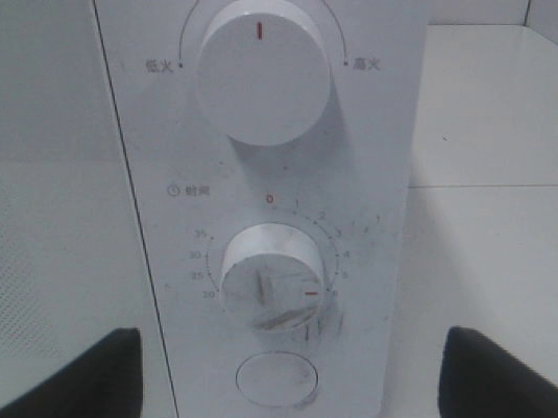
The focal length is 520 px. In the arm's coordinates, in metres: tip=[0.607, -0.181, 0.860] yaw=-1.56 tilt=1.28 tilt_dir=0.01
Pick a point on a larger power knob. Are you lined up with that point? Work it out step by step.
Larger power knob: at (264, 71)
Where the gripper would land if lowered straight down: below the picture
Error right in the picture ~ -0.008 m
Error up in the picture ~ 0.058 m
Picture right, in the arm's axes = (cos(yaw), sin(yaw)) = (cos(-1.56), sin(-1.56)) = (0.011, -1.000)
Picture up, in the arm's axes = (-sin(yaw), cos(yaw)) = (1.000, 0.011)
Move = error right * picture right + error up * picture up = -0.008 * (0.011, -1.000) + 0.058 * (1.000, 0.011) = (0.058, 0.009) m
New position = tip + move = (0.607, -0.181) + (0.058, 0.009) = (0.665, -0.172) m
Length of the move = sqrt(0.058**2 + 0.009**2) = 0.059 m
Lined up (within 0.02 m)? 0.059 >= 0.02, so no
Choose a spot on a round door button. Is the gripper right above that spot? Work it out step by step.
Round door button: at (273, 378)
Where the gripper would land if lowered straight down: below the picture
Error right in the picture ~ -0.005 m
Error up in the picture ~ 0.064 m
Picture right, in the arm's axes = (cos(yaw), sin(yaw)) = (cos(-1.56), sin(-1.56)) = (0.011, -1.000)
Picture up, in the arm's axes = (-sin(yaw), cos(yaw)) = (1.000, 0.011)
Move = error right * picture right + error up * picture up = -0.005 * (0.011, -1.000) + 0.064 * (1.000, 0.011) = (0.064, 0.006) m
New position = tip + move = (0.607, -0.181) + (0.064, 0.006) = (0.671, -0.175) m
Length of the move = sqrt(0.064**2 + 0.006**2) = 0.064 m
Lined up (within 0.02 m)? 0.064 >= 0.02, so no
